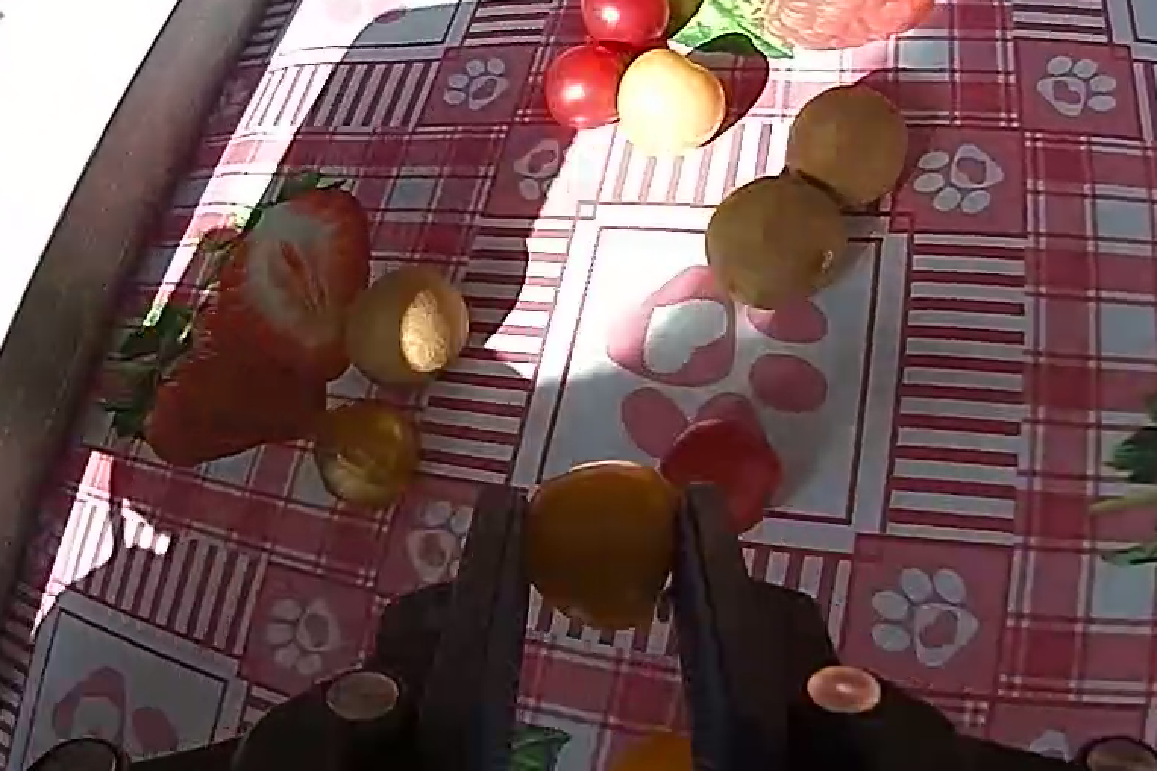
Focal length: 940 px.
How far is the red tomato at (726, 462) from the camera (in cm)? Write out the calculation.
Physical size ≈ 2.0 cm
Endpoints: (683, 431), (772, 496)
Size in the image = √((772 - 683)² + (496 - 431)²) = 110 px
Distance = focal length · physical size / size in the image = 940 · 2.0 / 110 = 17.1 cm
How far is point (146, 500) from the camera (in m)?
0.216
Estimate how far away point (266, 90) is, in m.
0.276
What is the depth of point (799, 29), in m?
0.225
